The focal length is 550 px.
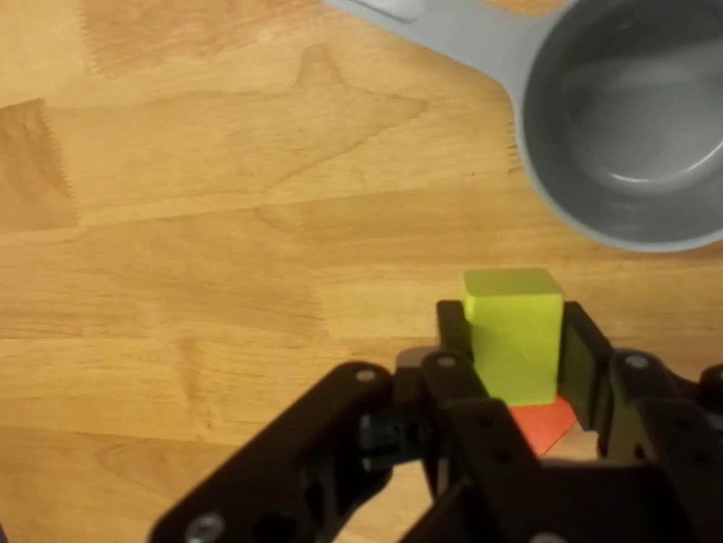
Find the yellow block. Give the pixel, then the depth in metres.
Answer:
(514, 351), 0.154 metres

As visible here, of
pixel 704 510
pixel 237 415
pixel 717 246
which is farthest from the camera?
pixel 237 415

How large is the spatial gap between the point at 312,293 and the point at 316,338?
1.06 inches

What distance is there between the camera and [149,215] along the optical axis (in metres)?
0.336

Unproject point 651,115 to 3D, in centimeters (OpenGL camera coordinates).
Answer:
(11.3, 6.1, -20.7)

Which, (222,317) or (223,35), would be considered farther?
(222,317)

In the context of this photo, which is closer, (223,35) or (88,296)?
(223,35)

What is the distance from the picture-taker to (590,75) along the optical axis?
212mm

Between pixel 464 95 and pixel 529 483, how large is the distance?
193mm

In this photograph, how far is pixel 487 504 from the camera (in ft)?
0.245

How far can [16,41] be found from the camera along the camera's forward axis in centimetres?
33.4

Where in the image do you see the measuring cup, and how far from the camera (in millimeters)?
(664, 226), 181 millimeters

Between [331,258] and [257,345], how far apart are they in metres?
0.080

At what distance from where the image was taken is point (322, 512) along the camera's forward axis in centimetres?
10.0

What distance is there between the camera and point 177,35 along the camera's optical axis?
11.36 inches

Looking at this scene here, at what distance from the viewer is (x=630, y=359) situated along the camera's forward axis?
0.402 feet

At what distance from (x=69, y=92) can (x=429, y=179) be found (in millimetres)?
218

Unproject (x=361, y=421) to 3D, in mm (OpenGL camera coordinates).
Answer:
(0, -30, -110)

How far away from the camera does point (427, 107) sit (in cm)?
24.7
